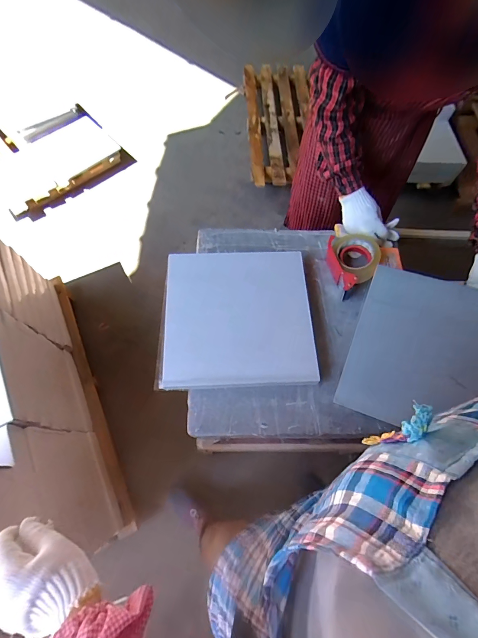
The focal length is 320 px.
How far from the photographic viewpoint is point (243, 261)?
736 millimetres

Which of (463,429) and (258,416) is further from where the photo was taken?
(258,416)

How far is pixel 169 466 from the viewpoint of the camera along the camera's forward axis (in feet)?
3.894

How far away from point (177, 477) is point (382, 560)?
3.888 ft

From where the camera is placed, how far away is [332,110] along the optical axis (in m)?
0.691

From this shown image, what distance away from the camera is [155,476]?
45.41 inches

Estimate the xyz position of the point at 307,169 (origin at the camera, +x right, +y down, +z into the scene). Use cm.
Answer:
(21.3, -46.2, 100.3)

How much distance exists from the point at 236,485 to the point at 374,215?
103.9 cm

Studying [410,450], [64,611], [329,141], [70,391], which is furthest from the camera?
[70,391]

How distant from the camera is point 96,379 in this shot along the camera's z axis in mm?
1244

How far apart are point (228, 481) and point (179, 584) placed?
13.28 inches

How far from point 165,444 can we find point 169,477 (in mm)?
115

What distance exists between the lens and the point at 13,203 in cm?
162.8

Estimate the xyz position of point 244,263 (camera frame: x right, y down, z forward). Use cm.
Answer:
(1.3, -12.6, 73.5)

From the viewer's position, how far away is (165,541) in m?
1.047

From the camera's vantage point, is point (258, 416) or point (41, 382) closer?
point (258, 416)

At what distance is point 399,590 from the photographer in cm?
13.0

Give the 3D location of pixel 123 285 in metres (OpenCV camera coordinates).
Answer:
(-0.542, -0.158, 1.519)

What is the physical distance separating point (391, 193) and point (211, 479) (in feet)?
4.055

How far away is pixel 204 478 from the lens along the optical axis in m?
1.210

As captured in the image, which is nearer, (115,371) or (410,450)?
(410,450)

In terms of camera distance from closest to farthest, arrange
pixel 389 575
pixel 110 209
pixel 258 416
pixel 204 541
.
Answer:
pixel 389 575, pixel 258 416, pixel 204 541, pixel 110 209

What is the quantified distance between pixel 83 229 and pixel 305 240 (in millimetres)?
1449
